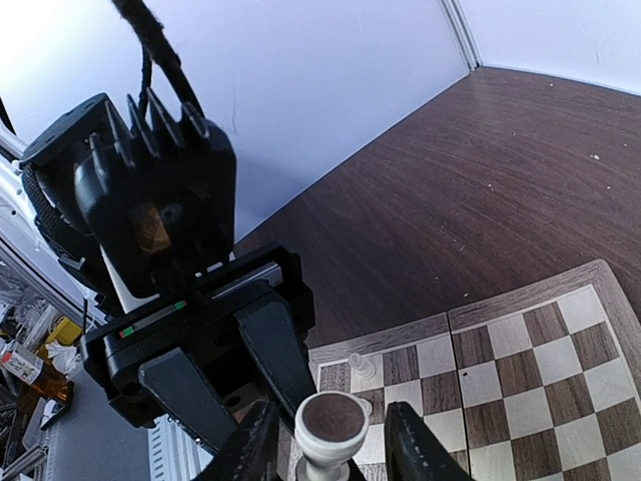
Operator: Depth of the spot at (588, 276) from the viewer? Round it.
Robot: Around 21 cm.
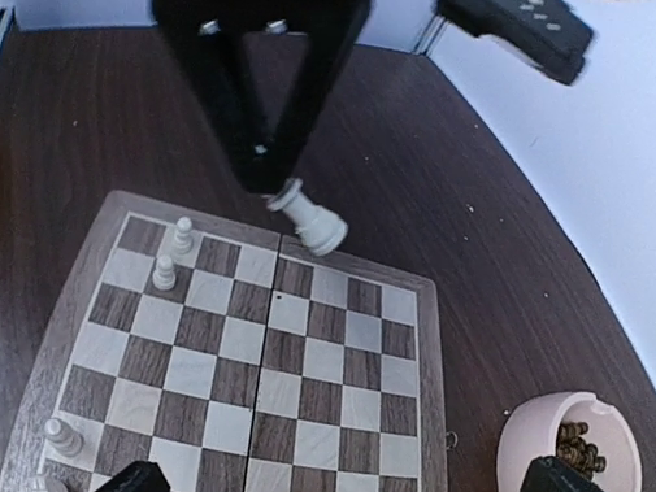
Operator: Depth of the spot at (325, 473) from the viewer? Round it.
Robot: Around 25 cm.
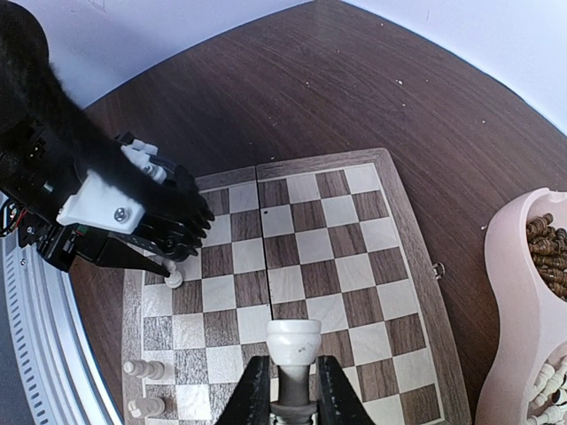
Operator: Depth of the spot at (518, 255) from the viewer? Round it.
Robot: Around 21 cm.
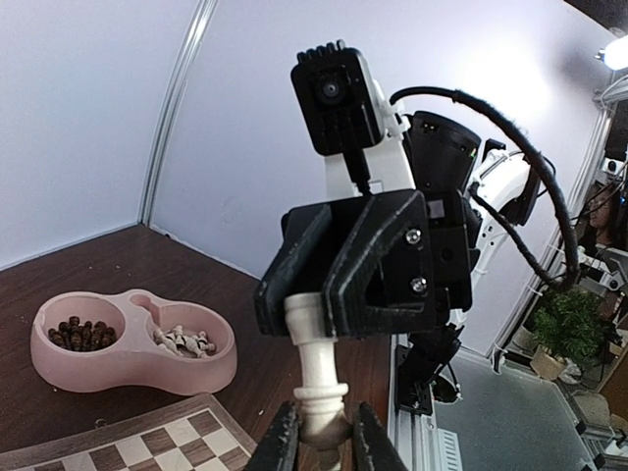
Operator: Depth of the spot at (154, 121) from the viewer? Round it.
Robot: Around 74 cm.
